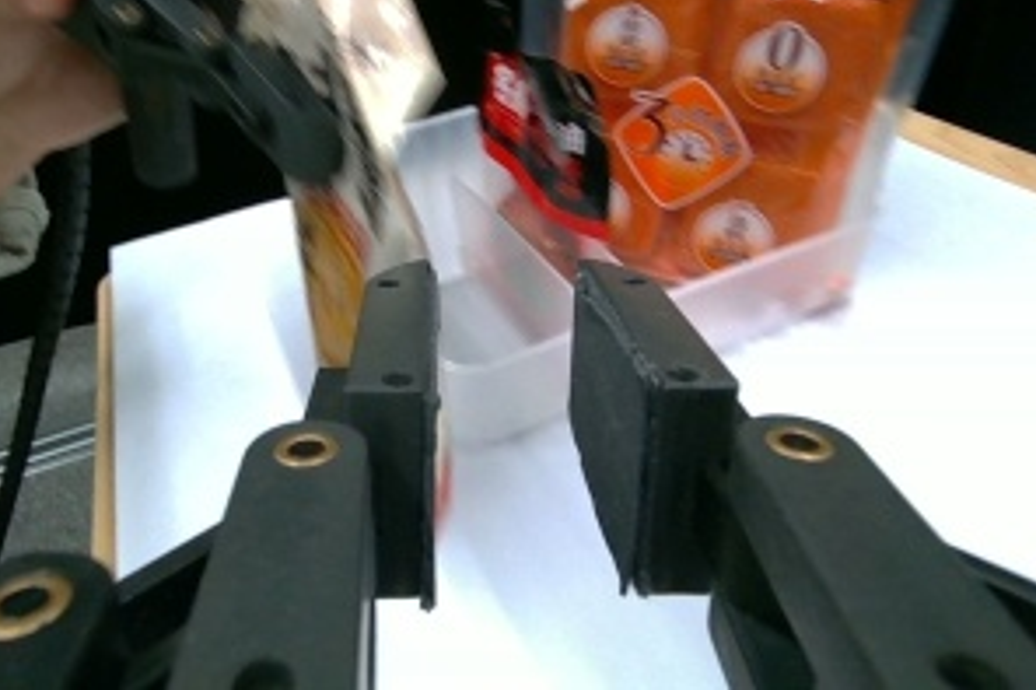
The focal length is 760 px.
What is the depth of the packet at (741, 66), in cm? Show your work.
Real size ≈ 18.4 cm
Endpoints: (488, 66), (922, 66)
Apparent size = 922 − 488 = 434 px
Depth = focal length × real size ÷ apparent size = 760 × 18.4 ÷ 434 = 32.2 cm
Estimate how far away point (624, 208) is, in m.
0.373
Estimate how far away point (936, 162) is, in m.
0.466
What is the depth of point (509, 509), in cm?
29.1
